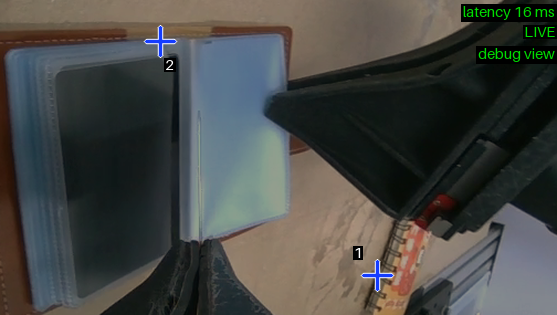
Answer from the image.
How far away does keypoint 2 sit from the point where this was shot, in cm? Approximately 18.2 centimetres.
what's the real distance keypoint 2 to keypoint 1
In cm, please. Approximately 32.0 centimetres.
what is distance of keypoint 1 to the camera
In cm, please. Approximately 43.1 centimetres.
